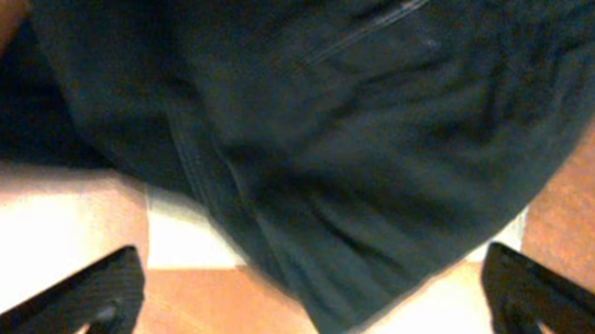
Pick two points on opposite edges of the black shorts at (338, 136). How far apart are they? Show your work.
Physical span ≈ 38.6 cm
Edges: (80, 136), (580, 136)
Span in pixels = 580 - 80 = 500 px
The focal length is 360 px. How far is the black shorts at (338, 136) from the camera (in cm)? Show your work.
Depth = focal length × physical span / span in pixels = 360 × 38.6 / 500 = 27.8 cm
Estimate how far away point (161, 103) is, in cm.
27.0
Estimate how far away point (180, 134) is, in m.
0.272
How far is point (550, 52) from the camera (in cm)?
27.4
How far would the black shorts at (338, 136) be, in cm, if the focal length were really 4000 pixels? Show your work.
Depth = focal length × physical span / span in pixels = 4000 × 38.6 / 500 = 308.8 cm
